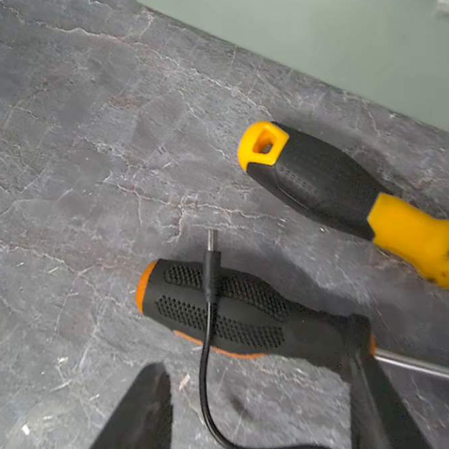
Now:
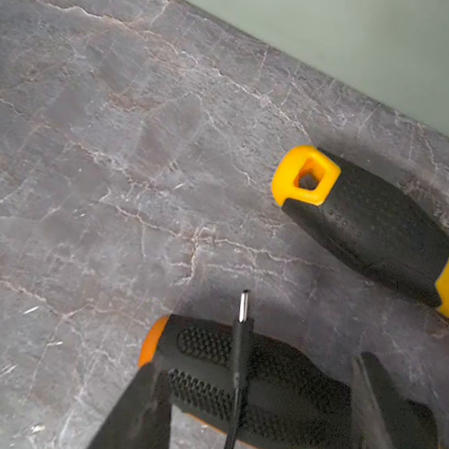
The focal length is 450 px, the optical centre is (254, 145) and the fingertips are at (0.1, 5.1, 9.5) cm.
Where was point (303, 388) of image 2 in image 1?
[265, 304]
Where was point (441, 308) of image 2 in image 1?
[376, 240]
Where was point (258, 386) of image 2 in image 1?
[226, 302]
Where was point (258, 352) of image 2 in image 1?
[225, 276]
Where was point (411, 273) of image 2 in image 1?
[347, 211]
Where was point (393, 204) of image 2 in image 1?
[331, 159]
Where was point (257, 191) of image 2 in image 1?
[231, 164]
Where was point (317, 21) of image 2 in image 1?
[265, 22]
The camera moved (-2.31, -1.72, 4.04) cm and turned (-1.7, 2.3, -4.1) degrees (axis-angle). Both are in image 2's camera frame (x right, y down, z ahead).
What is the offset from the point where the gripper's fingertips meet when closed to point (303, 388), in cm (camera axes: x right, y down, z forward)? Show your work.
In image 1: (265, 304)
Lens distortion: small
Corrected for the turn = (265, 304) rotated by (1.7, -2.3, 4.1) degrees = (236, 289)
Shift in y = 289 - 388 = -99 px
Pixels from centre = 289 - 145 = 144 px
Depth = (focal length * move down - pixels from centre * move ahead) / shift = (450 * (-1.72) - 144 * 4.04) / (-99) = (-774 - 581.76) / (-99) = -1355.76 / (-99) = 13.7 cm
Right of the camera ≈ 1.5 cm
Down from the camera ≈ 6.9 cm
From the fingertips = (right, down, depth) - fingertips = (1.5, 6.9, 13.7) - (0.1, 5.1, 9.5) = (1.4, 1.8, 4.2) cm
Between the fingers? no
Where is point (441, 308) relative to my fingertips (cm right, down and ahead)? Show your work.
In image 1: (376, 240)
Lens distortion: small
Corrected for the turn = (376, 240) rotated by (1.7, -2.3, 4.1) degrees = (350, 233)
Shift in x = 350 - 441 = -91 px
Pixels from centre = 350 - 254 = 96 px
Depth = (focal length * move right - pixels from centre * move ahead) / shift = (450 * (-2.31) - 96 * 4.04) / (-91) = (-1039.5 - 387.84) / (-91) = -1427.34 / (-91) = 15.7 cm
Right of the camera ≈ 6.6 cm
Down from the camera ≈ 5.3 cm
From the fingertips = (right, down, depth) - fingertips = (6.6, 5.3, 15.7) - (0.1, 5.1, 9.5) = (6.5, 0.2, 6.2) cm
Between the fingers? no
